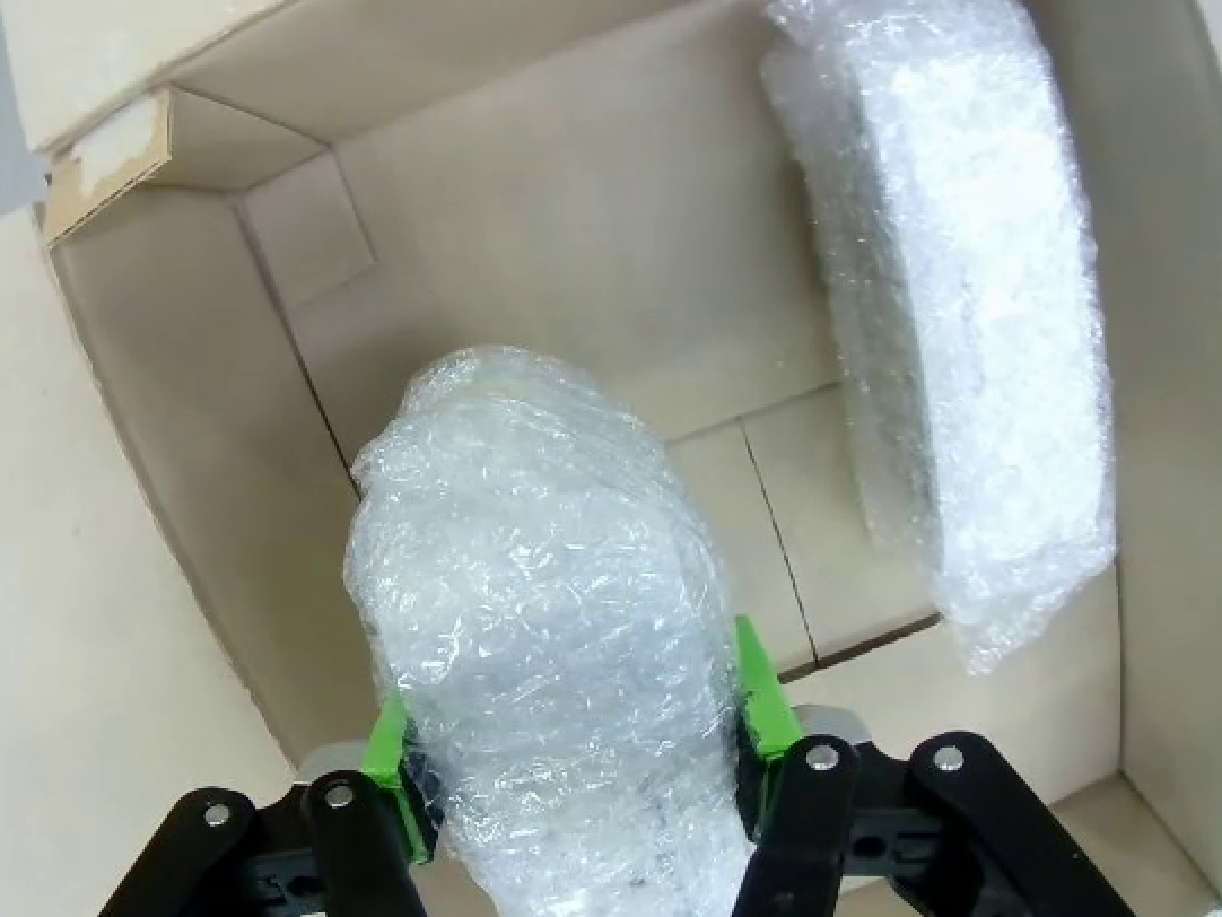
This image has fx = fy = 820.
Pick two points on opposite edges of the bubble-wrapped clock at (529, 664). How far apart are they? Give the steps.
Real size ≈ 5.5 cm
Opposite edges: (408, 705), (729, 598)
Size in the image = √((729 - 408)² + (705 - 598)²) = 338 px
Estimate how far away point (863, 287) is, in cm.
18.9
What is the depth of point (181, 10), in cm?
13.3
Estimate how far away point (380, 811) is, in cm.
10.2
